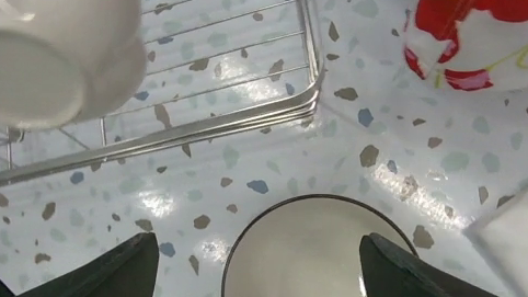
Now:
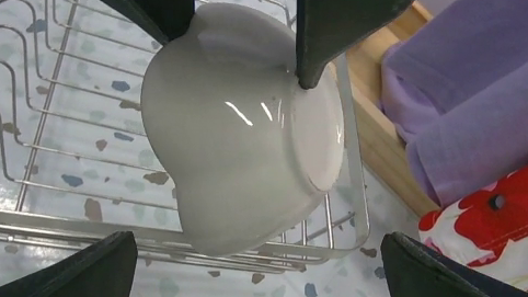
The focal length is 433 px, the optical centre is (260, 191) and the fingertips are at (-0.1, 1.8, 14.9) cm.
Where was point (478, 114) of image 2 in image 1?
out of view
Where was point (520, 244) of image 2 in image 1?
[470, 22]
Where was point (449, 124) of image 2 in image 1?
out of view
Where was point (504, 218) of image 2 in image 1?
out of view
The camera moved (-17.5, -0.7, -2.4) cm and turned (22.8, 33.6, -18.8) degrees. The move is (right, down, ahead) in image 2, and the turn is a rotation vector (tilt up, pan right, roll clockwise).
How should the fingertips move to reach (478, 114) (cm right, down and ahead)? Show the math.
Same point in image 1: out of view, so can't triangulate
Depth by eye ≈ 26.6 cm
Right of the camera = (x - centre x) * depth / focal length = (478 - 260) * 26.6 / 433 = 13.4 cm
Down from the camera = (y - centre y) * depth / focal length = (114 - 191) * 26.6 / 433 = -4.7 cm
Offset = (right, down, depth) - fingertips = (13.4, -4.7, 26.6) - (-0.1, 1.8, 14.9) = (13.5, -6.5, 11.7) cm
Would the fingertips close on that exact spot? no
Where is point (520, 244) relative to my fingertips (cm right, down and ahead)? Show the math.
Same point in image 1: (470, 22)
Lens distortion: small
Corrected for the turn = (470, 22) rotated by (-22.8, -33.6, 18.8) degrees = (209, 237)
Disparity in x = 209 - 520 = -311 px
Pixels from centre = 209 - 260 = -51 px
Depth = (focal length * move right - pixels from centre * move ahead) / disparity = (433 * (-17.5) - (-51) * (-2.4)) / (-311) = (-7577.5 - 122.4) / (-311) = -7699.9 / (-311) = 24.8 cm
Right of the camera ≈ 15.1 cm
Down from the camera ≈ 3.1 cm
Offset = (right, down, depth) - fingertips = (15.1, 3.1, 24.8) - (-0.1, 1.8, 14.9) = (15.2, 1.3, 9.9) cm
Would the fingertips close on that exact spot? no
